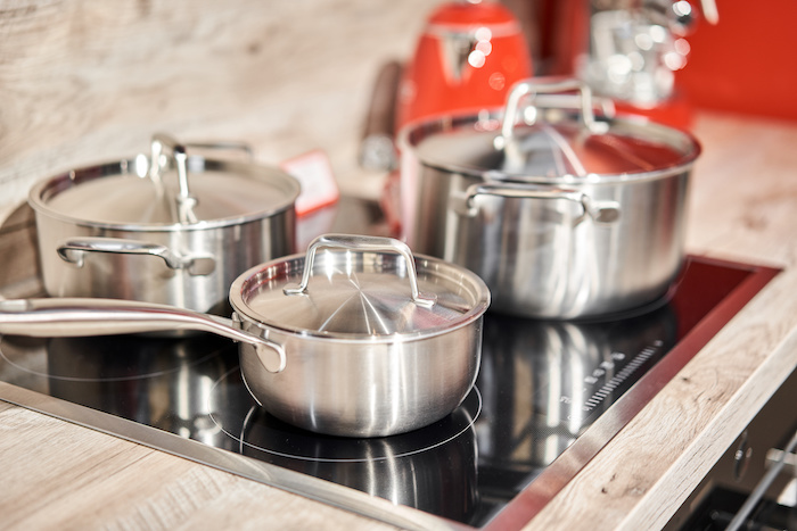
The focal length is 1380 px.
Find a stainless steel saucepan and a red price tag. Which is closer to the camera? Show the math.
Stainless steel saucepan: at (163, 225), depth ~ 96.6 cm
Red price tag: at (313, 181), depth ~ 133.7 cm
Comparison: 96.6 < 133.7
Closer: stainless steel saucepan
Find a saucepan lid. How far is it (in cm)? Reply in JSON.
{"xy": [550, 140], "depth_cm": 110.7}
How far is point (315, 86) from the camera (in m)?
1.457
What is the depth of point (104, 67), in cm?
117.0
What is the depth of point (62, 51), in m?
1.128
